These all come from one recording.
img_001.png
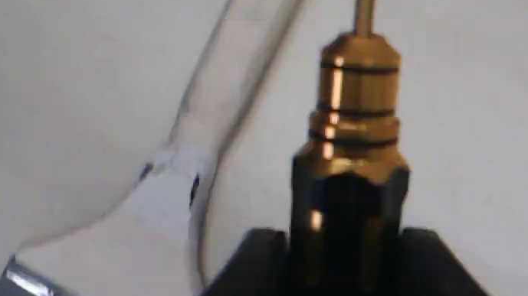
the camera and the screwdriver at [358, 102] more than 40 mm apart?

yes

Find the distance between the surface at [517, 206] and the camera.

roughly 247 mm

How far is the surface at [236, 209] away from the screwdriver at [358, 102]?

roughly 178 mm

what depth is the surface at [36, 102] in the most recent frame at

roughly 301 mm

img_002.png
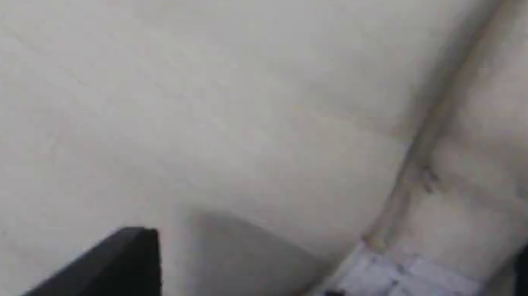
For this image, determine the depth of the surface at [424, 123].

roughly 113 mm

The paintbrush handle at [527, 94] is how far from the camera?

roughly 102 mm

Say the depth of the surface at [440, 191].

roughly 111 mm

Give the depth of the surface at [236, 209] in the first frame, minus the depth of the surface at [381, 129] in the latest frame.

157 mm

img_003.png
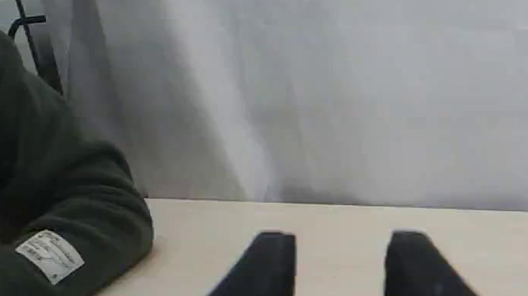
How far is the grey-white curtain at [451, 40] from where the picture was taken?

roughly 665 mm

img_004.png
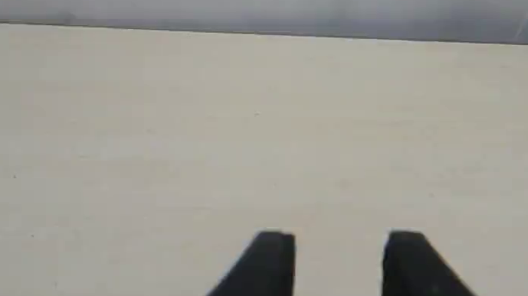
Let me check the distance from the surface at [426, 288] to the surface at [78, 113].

roughly 483 mm

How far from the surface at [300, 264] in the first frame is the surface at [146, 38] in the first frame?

roughly 206 mm

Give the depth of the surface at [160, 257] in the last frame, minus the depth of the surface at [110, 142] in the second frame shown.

270 mm

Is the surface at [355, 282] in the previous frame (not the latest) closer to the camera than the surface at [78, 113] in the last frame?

no

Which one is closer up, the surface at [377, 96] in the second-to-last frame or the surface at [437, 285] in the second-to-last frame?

the surface at [437, 285] in the second-to-last frame

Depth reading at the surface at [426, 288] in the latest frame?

roughly 92 mm

